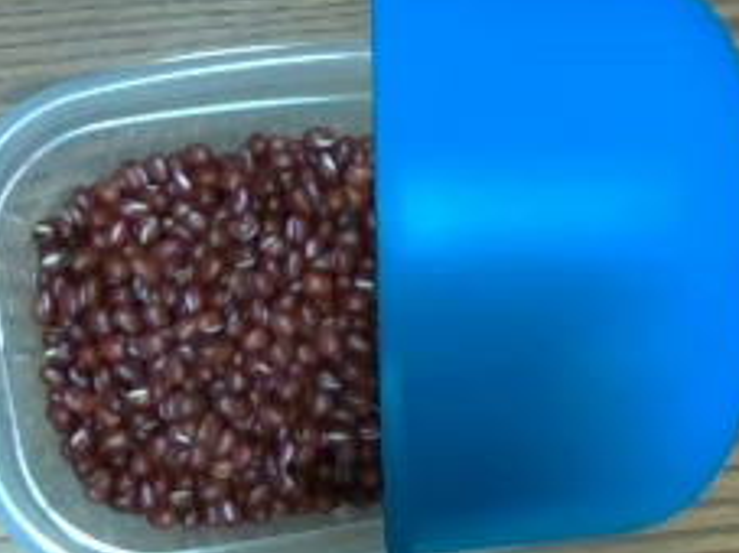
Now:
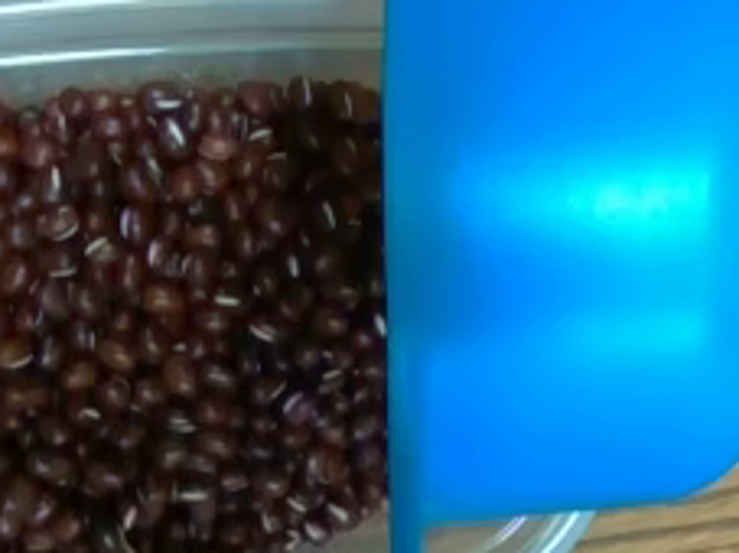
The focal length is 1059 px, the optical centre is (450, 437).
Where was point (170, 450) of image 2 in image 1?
[320, 401]
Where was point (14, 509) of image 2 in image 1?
[204, 440]
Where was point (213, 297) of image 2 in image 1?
[354, 282]
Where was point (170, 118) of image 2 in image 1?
[325, 153]
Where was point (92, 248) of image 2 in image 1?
[266, 244]
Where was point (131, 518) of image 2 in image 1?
[290, 454]
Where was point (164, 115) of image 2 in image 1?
[321, 151]
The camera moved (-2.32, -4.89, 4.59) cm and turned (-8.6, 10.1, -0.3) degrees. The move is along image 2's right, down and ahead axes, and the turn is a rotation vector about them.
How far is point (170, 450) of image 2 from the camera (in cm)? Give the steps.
Same point in image 1: (320, 401)
Lens distortion: small
Without the rotation = (320, 401) rotated by (8.6, -10.1, 0.3) degrees = (121, 234)
Parallax in y = 234 - 450 = -216 px
Pixels from centre = 234 - 437 = -203 px
Depth = (focal length · move down - pixels from centre · move ahead) / parallax = (1059 · (-4.89) - (-203) · 4.59) / (-216) = (-5178.51 - (-931.77)) / (-216) = -4246.74 / (-216) = 19.7 cm
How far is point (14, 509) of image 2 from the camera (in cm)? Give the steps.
Same point in image 1: (204, 440)
Lens distortion: small
Without the rotation = (204, 440) rotated by (8.6, -10.1, 0.3) degrees = (-7, 273)
Parallax in y = 273 - 509 = -236 px
Pixels from centre = 273 - 437 = -164 px
Depth = (focal length · move down - pixels from centre · move ahead) / parallax = (1059 · (-4.89) - (-164) · 4.59) / (-236) = (-5178.51 - (-752.76)) / (-236) = -4425.75 / (-236) = 18.8 cm
